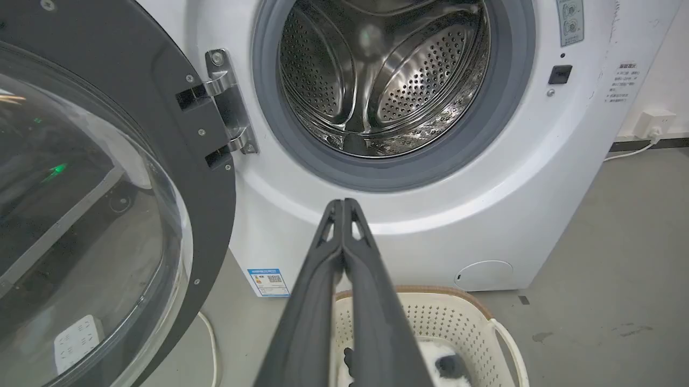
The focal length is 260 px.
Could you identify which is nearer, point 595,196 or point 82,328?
point 82,328

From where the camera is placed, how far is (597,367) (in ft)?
1.480

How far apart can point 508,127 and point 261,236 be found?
1.426 feet

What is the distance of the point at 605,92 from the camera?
0.973 feet

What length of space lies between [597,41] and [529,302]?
529mm

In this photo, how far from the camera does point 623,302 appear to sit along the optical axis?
1.745ft

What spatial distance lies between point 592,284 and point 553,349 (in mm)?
209

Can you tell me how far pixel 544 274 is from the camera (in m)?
0.609

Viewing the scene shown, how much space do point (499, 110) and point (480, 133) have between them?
3.7cm

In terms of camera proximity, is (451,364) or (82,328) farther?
(451,364)

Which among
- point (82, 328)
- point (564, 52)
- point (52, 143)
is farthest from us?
point (564, 52)

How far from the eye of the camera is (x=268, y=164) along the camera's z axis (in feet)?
1.341

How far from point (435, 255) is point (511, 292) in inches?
10.19

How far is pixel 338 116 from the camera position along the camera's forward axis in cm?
52.2

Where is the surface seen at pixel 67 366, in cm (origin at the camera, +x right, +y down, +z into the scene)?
(-27.9, 18.4, 24.8)

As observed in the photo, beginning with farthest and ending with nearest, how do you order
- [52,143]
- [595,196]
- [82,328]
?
[595,196], [82,328], [52,143]

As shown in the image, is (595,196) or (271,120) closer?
(271,120)

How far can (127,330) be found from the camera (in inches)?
10.80

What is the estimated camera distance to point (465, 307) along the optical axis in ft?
1.464

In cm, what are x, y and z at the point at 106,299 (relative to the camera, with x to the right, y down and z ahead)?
(-25.4, 12.3, 27.4)

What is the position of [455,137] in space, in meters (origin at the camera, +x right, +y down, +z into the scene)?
(0.179, -0.077, 0.408)

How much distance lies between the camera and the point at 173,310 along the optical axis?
0.239 m

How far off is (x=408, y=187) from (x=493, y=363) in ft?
0.995
